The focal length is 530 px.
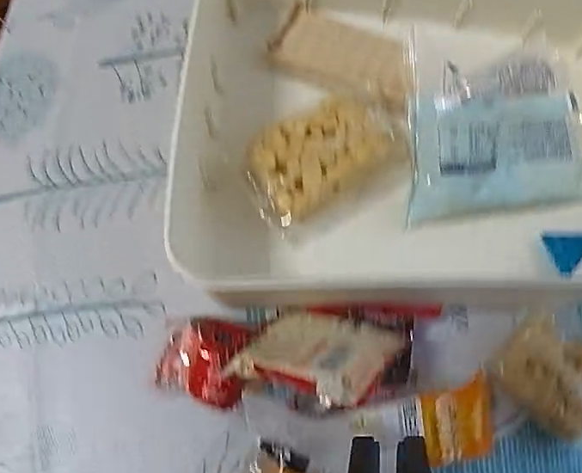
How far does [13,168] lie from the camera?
341 mm

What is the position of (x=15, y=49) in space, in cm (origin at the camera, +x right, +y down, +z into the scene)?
(-23.1, -16.1, 37.8)

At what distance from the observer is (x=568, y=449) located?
0.289 meters

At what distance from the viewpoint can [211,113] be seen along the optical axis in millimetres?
342

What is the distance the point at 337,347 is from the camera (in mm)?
257

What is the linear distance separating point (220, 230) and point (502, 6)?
0.274 m

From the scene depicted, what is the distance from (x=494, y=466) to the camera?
0.284m

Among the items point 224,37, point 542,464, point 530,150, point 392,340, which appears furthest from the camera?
point 224,37

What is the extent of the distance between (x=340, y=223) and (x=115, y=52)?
0.220 meters

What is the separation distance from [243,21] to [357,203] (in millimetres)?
169

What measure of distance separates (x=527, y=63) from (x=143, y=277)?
0.946ft

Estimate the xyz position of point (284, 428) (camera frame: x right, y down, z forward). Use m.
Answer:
(-0.006, 0.109, 0.289)

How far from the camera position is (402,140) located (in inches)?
13.08

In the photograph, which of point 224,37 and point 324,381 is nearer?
point 324,381

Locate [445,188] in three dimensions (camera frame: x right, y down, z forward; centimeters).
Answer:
(9.4, -3.1, 31.7)

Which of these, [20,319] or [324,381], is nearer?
[324,381]

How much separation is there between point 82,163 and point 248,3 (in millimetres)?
165

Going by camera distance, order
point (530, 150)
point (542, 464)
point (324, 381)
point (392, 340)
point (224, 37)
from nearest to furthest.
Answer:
point (324, 381), point (392, 340), point (542, 464), point (530, 150), point (224, 37)

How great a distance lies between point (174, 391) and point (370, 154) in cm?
18.2

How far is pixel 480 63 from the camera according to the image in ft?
1.261

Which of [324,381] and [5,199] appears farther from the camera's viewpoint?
[5,199]

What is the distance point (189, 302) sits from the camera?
313 mm

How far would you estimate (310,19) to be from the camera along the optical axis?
1.222 ft
